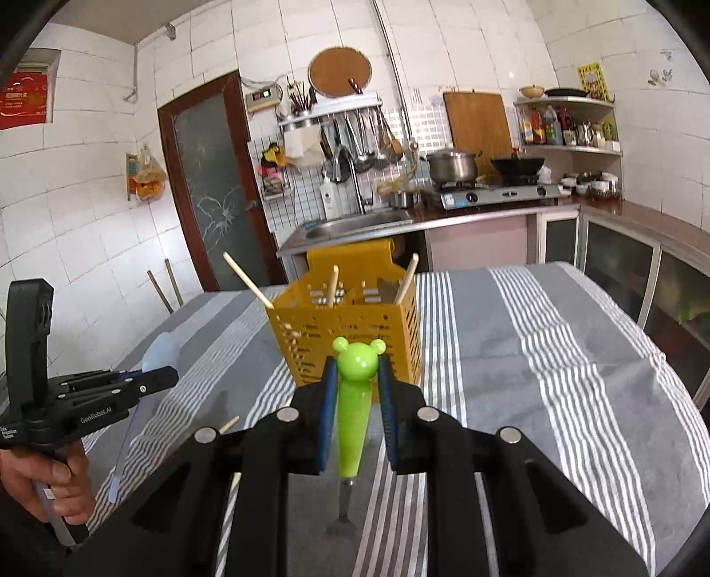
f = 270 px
Q1. Measure the straight-line distance from the green bear-headed fork at (353, 400) to the spot at (136, 321). (Unit: centimeters)
A1. About 173.5cm.

Q2. dist the spot at (535, 187) to the spot at (537, 252) (centimeters)?
A2. About 32.0cm.

Q3. From where the camera sits, does the green bear-headed fork at (353, 400) lie nearer than the spot at (562, 182)? (Y/N)
A3. Y.

Q4. Can you measure the spot at (313, 453) to the spot at (562, 182) (centimeters)?
A4. About 201.9cm.

